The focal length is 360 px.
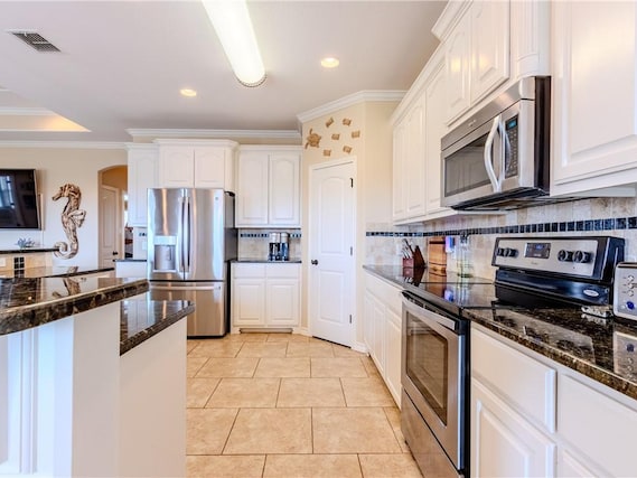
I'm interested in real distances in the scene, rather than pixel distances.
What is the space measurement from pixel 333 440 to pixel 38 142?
6.19 meters

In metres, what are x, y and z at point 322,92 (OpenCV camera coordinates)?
(0.05, -1.50, 3.66)

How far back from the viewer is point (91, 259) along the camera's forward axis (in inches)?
225

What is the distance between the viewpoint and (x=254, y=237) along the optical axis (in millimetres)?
4972

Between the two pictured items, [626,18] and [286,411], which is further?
[286,411]

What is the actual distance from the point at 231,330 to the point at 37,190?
3.91 m

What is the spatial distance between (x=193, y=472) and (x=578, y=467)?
1.70 m

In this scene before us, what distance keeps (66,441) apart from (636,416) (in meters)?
1.03

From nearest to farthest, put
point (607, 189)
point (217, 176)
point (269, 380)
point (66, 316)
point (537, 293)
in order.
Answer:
point (66, 316) < point (607, 189) < point (537, 293) < point (269, 380) < point (217, 176)

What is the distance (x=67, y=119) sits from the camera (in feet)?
15.4

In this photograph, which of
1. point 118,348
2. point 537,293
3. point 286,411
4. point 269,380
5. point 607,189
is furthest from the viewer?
point 269,380

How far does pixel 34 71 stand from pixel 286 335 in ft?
12.0

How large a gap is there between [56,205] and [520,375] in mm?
6648

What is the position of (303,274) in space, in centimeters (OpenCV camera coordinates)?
(-18, 44, 441)

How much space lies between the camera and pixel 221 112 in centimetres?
426

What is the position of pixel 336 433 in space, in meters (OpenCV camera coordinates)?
(0.11, 1.17, 2.14)

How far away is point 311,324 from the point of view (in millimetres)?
4231

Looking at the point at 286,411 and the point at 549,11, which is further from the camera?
the point at 286,411

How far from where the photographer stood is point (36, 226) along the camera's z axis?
5582mm

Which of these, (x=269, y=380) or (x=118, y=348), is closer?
(x=118, y=348)

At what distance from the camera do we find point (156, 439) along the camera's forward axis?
114 centimetres

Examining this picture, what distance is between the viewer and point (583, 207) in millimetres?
1513

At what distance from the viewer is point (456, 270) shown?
108 inches
